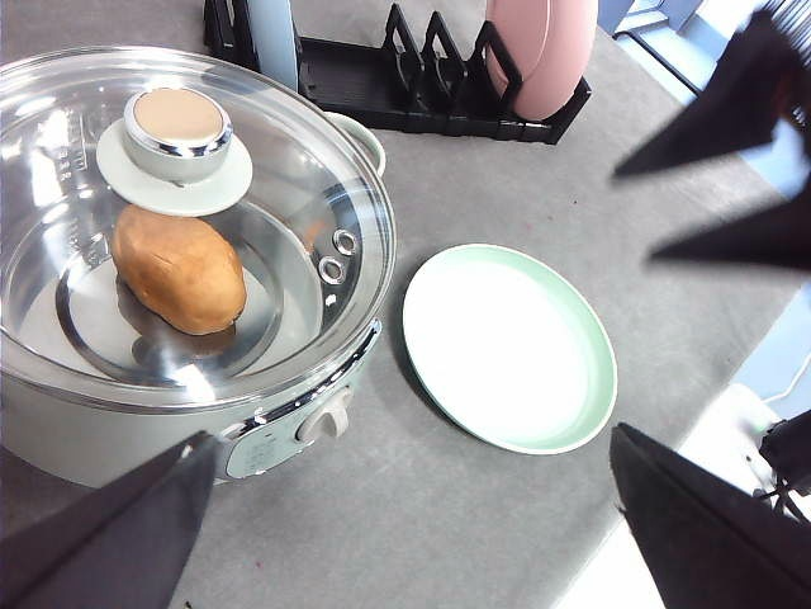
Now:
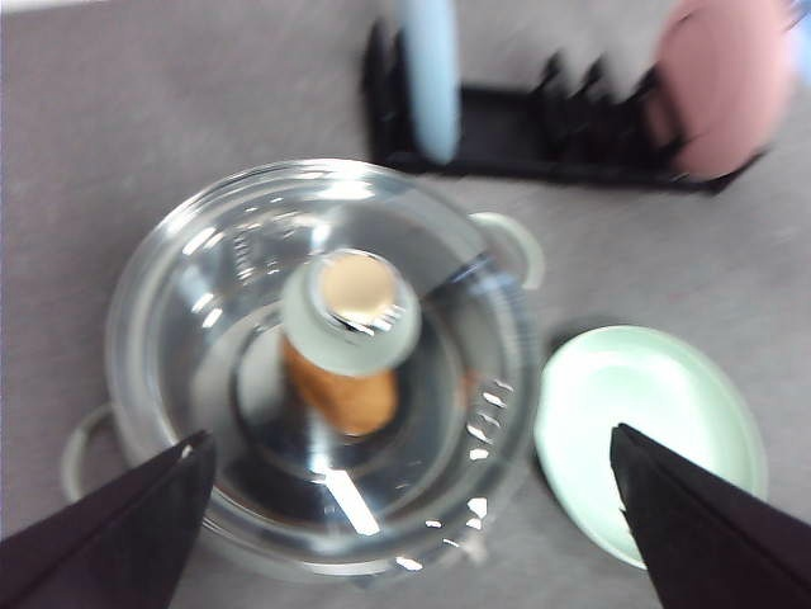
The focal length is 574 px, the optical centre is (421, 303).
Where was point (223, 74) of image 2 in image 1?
[50, 22]
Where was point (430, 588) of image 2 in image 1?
[304, 498]
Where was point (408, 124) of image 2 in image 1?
[250, 55]
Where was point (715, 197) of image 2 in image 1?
[554, 144]
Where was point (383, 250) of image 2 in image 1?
hidden
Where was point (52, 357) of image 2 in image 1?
out of view
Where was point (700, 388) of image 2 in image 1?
[556, 301]
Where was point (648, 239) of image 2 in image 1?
[498, 178]
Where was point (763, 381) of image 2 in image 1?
[611, 294]
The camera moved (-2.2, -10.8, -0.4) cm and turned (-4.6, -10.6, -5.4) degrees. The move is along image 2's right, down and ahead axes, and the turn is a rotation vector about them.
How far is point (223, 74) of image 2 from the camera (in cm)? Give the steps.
In image 1: (50, 22)
Lens distortion: small
Without the rotation = (50, 22) rotated by (4.6, 10.6, 5.4) degrees = (201, -36)
Shift in y = -36 - 74 = -110 px
Pixels from centre = -36 - 303 = -339 px
Depth = (focal length * move down - pixels from centre * move ahead) / shift = (574 * (-10.8) - (-339) * (-0.4)) / (-110) = (-6199.2 - 135.6) / (-110) = -6334.8 / (-110) = 57.6 cm
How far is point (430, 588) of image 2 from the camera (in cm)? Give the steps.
In image 1: (304, 498)
Lens distortion: small
Without the rotation = (304, 498) rotated by (4.6, 10.6, 5.4) degrees = (398, 438)
Shift in y = 438 - 588 = -150 px
Pixels from centre = 438 - 303 = 135 px
Depth = (focal length * move down - pixels from centre * move ahead) / shift = (574 * (-10.8) - 135 * (-0.4)) / (-150) = (-6199.2 - (-54)) / (-150) = -6145.2 / (-150) = 41.0 cm
